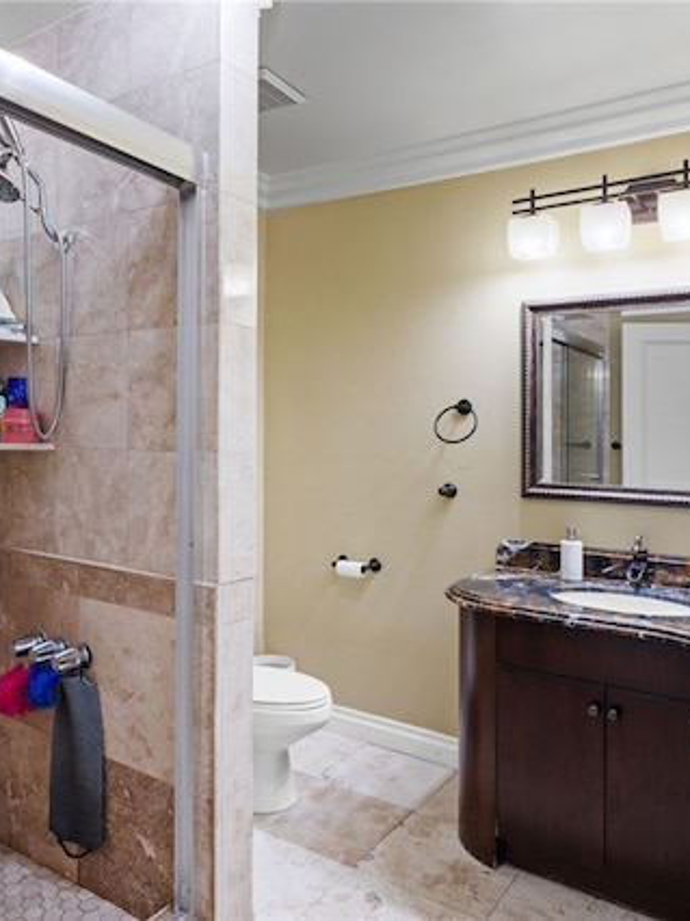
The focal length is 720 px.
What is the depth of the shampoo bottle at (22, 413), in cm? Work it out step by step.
Edges: (19, 375), (19, 443)
Physical size ≈ 18.7 cm
Apparent size = 443 - 375 = 68 px
Distance from the camera = focal length · physical size / apparent size = 720 · 18.7 / 68 = 198.0 cm
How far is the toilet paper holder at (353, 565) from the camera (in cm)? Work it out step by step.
Edges: (331, 564), (382, 569)
Physical size ≈ 21.4 cm
Apparent size = √((382 - 331)² + (569 - 564)²) = 51 px
Distance from the camera = focal length · physical size / apparent size = 720 · 21.4 / 51 = 302.1 cm
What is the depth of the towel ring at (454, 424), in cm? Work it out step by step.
Edges: (459, 399), (458, 444)
Physical size ≈ 17.6 cm
Apparent size = √((459 - 458)² + (444 - 399)²) = 45 px
Distance from the camera = focal length · physical size / apparent size = 720 · 17.6 / 45 = 281.6 cm
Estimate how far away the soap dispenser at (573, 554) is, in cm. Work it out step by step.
Edges: (571, 526), (571, 581)
Physical size ≈ 18.9 cm
Apparent size = 581 - 526 = 55 px
Distance from the camera = focal length · physical size / apparent size = 720 · 18.9 / 55 = 247.4 cm
